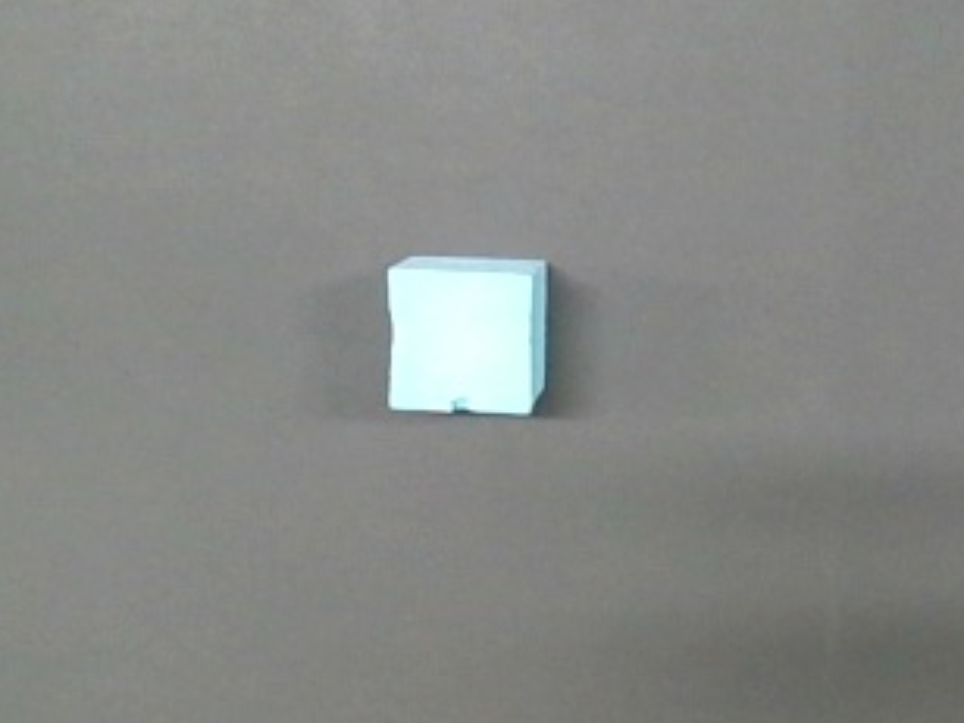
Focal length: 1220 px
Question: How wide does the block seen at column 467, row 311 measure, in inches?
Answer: Best guess: 2.5 in.

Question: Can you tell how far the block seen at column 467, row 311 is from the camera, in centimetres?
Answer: Looks like 49.9 cm.

